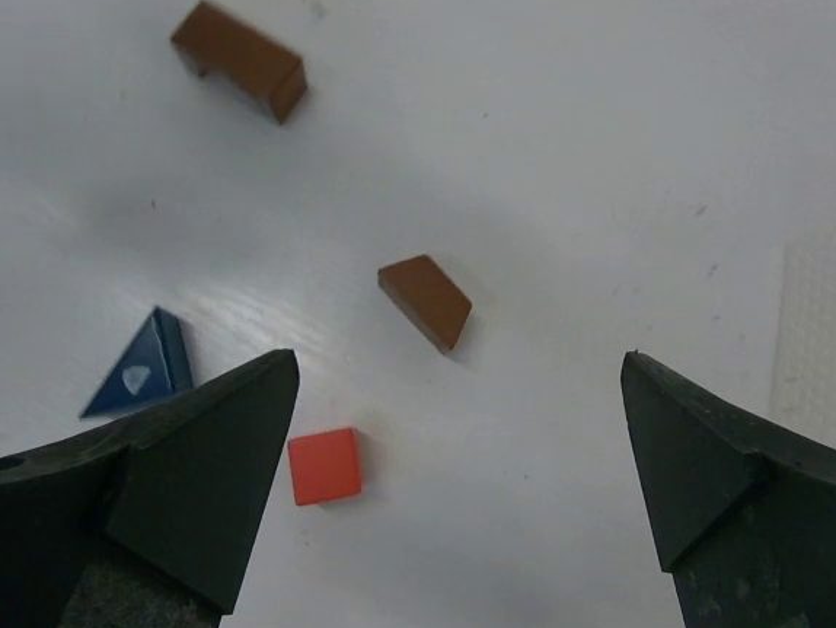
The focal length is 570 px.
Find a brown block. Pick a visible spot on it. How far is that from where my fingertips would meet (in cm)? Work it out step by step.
Where the fingertips would meet: at (456, 365), depth ≈ 14.9 cm
Brown block: at (418, 287), depth ≈ 27.8 cm
Forward = object depth - fingertip depth = 27.8 - 14.9 = 12.9 cm
Right of the fingertips ≈ -2.3 cm
Down from the fingertips ≈ -2.1 cm
Total distance = √(forward² + right² + down²) = √(12.9² + (-2.3)² + (-2.1)²) = 13.3 cm
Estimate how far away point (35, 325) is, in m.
0.272
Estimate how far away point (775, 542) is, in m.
0.072
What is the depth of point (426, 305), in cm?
27.6
